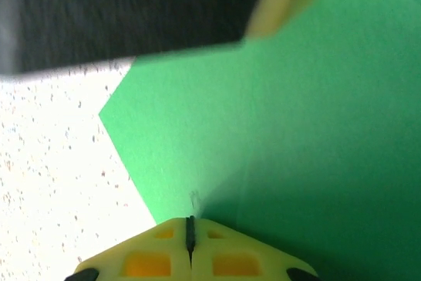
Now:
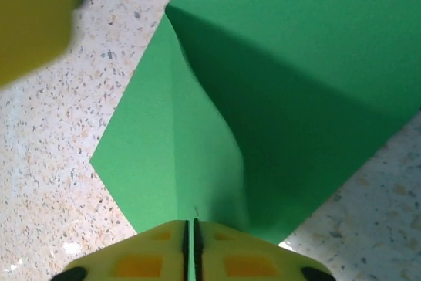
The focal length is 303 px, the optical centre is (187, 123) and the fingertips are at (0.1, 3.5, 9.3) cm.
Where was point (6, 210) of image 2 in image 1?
out of view
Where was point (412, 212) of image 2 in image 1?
out of view
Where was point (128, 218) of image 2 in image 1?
[137, 187]
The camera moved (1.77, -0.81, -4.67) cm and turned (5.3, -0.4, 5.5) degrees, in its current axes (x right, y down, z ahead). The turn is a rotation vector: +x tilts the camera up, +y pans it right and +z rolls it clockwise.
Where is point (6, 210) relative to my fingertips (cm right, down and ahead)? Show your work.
Match in image 1: out of view, so can't triangulate
Estimated depth ≈ 25.0 cm
Right of the camera ≈ -15.2 cm
Down from the camera ≈ 7.2 cm
Offset = (right, down, depth) − fingertips = (-15.2, 7.2, 25.0) − (0.1, 3.5, 9.3) = (-15.3, 3.7, 15.7) cm
Between the fingers? no
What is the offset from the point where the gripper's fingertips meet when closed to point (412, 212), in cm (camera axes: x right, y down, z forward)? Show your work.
Match in image 1: out of view, so can't triangulate
Estimated depth ≈ 8.2 cm
Right of the camera = (x − centre x) × depth / focal length = (412 − 187) × 8.2 / 303 = 6.1 cm
Down from the camera = (y − centre y) × depth / focal length = (212 − 123) × 8.2 / 303 = 2.4 cm
Offset = (right, down, depth) − fingertips = (6.1, 2.4, 8.2) − (0.1, 3.5, 9.3) = (6.0, -1.1, -1.1) cm
Between the fingers? no
